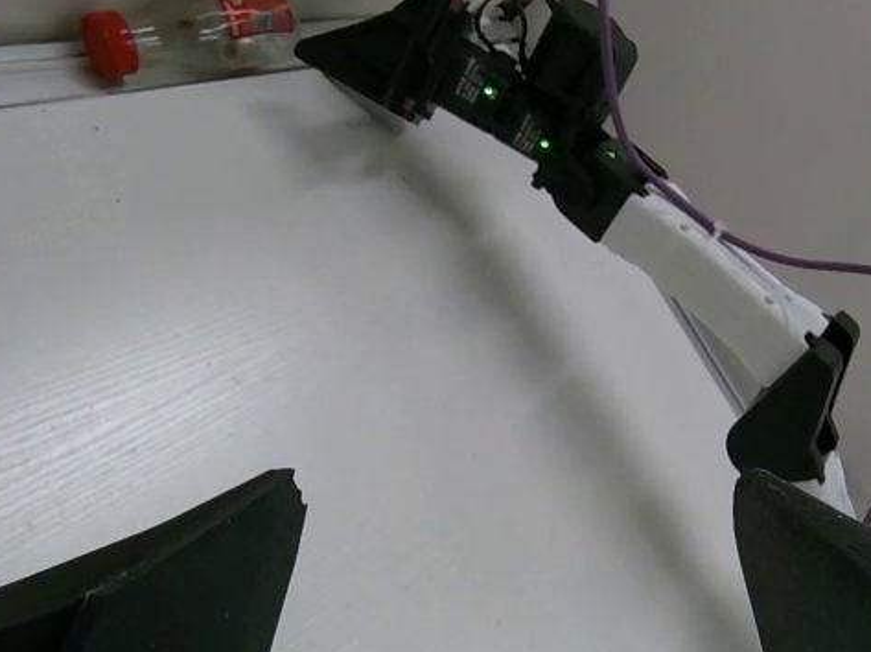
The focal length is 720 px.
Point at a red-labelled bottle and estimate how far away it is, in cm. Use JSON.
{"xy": [212, 26], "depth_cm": 50.8}
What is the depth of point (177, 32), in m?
0.495
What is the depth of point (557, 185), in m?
0.556
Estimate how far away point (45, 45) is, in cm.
47.4
